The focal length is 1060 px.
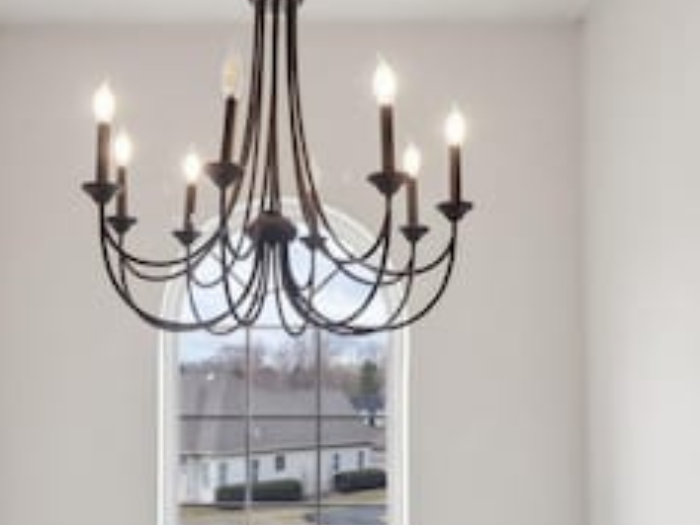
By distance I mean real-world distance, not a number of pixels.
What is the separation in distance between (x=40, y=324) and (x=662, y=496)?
179cm

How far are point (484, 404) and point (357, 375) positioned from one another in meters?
0.41

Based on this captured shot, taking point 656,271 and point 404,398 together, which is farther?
point 404,398

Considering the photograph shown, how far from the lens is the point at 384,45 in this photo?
3.25 meters

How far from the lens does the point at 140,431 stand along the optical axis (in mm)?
3084

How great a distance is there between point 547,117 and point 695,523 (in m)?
1.35

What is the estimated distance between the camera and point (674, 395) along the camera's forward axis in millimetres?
2506

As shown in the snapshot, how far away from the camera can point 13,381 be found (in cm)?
307

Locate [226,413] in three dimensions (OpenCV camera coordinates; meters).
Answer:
(-0.39, 0.47, 3.26)

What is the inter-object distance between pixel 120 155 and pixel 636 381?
1673mm

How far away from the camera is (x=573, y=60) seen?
3.27m

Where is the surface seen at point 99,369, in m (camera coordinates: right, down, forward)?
(-0.74, 0.32, 3.09)

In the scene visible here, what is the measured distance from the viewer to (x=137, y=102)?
319 cm

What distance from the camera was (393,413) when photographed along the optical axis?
326 cm

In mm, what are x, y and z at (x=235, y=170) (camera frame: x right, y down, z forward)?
(-144, -113, 1334)

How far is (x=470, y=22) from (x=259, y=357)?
1186 mm

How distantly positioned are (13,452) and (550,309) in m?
1.64

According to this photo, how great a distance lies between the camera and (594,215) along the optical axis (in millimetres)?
3106

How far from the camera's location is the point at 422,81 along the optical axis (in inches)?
128
